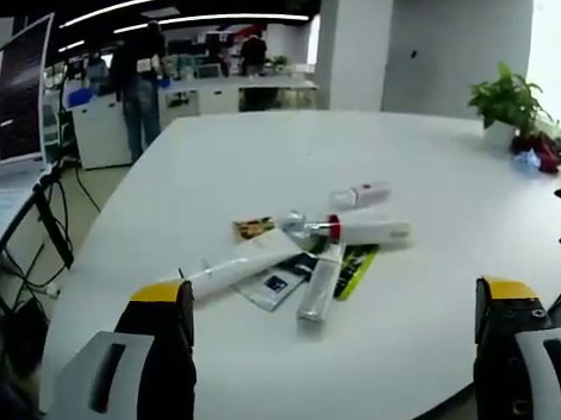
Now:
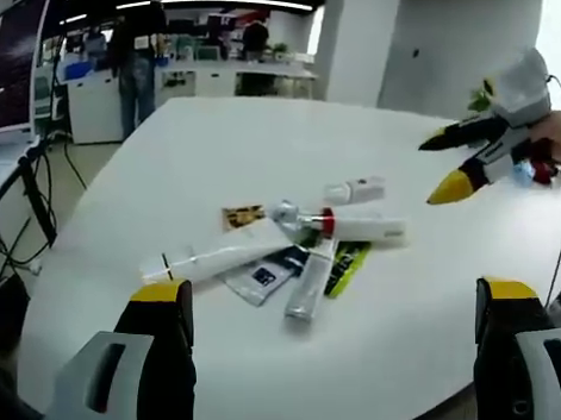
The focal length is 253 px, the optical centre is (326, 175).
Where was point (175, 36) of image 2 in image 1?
[175, 56]
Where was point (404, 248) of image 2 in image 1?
[410, 248]
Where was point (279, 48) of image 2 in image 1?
[279, 60]
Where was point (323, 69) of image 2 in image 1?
[324, 78]
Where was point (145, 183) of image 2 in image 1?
[157, 203]
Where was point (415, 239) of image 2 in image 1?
[420, 239]
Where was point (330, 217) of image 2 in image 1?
[336, 223]
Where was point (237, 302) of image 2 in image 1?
[252, 309]
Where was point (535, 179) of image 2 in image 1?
[541, 169]
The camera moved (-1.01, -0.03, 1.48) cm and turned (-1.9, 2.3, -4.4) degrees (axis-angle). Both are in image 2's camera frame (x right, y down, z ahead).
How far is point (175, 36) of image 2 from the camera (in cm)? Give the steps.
In image 1: (175, 56)
Lens distortion: too large to triangulate
Estimated depth ≈ 404.4 cm
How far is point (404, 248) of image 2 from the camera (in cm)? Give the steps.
In image 1: (410, 248)
Lens distortion: too large to triangulate
Estimated depth ≈ 35.0 cm
